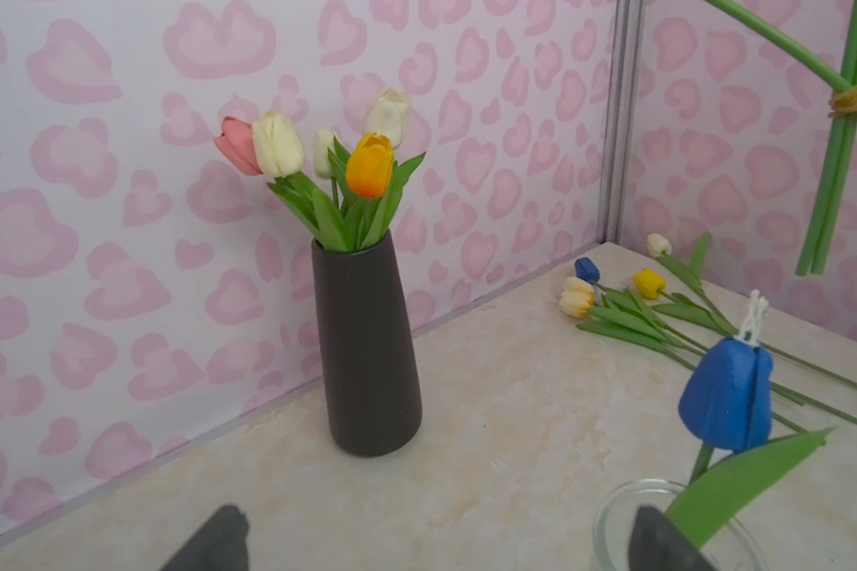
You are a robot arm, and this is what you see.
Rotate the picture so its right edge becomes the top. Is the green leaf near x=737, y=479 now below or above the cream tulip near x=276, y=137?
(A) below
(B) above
(B) above
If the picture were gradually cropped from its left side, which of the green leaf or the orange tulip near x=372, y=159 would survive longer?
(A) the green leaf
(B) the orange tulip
(A) the green leaf
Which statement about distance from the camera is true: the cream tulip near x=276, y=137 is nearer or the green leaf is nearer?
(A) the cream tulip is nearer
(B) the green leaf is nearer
(B) the green leaf is nearer
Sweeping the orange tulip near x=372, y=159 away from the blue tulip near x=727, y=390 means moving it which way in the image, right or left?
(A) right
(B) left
(B) left
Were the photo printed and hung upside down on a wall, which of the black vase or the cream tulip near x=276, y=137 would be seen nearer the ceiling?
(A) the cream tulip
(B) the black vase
(B) the black vase
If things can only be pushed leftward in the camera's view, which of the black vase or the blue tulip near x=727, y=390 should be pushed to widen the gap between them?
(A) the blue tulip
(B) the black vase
(B) the black vase
